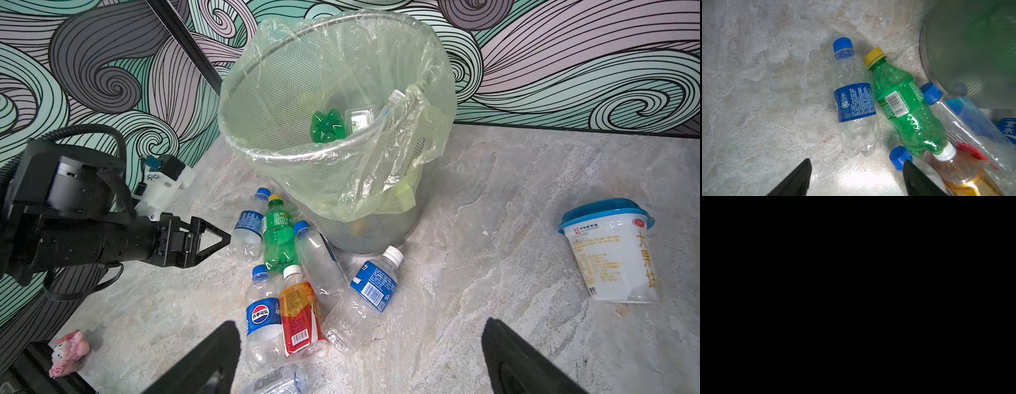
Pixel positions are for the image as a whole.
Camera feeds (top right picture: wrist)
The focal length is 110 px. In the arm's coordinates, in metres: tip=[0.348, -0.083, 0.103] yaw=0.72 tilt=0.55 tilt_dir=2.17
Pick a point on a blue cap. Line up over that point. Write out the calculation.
Blue cap: pixel (899, 157)
Spot straight below the gripper: (852, 146)
Offset right in the image ≈ 0.068 m
Offset up in the image ≈ -0.021 m
Image right, in the arm's axes = (cos(yaw), sin(yaw)) = (cos(0.72), sin(0.72)) = (0.752, 0.659)
Image up, in the arm's axes = (-sin(yaw), cos(yaw)) = (-0.659, 0.752)
Move = offset right * image right + offset up * image up = 0.068 * (0.752, 0.659) + (-0.021) * (-0.659, 0.752) = (0.065, 0.029) m
Goal = tip + move = (0.348, -0.083) + (0.065, 0.029) = (0.413, -0.054) m
Distance to move = sqrt(0.065^2 + 0.029^2) = 0.071 m
Lined up already (within 0.02 m)? 0.071 >= 0.02, so no
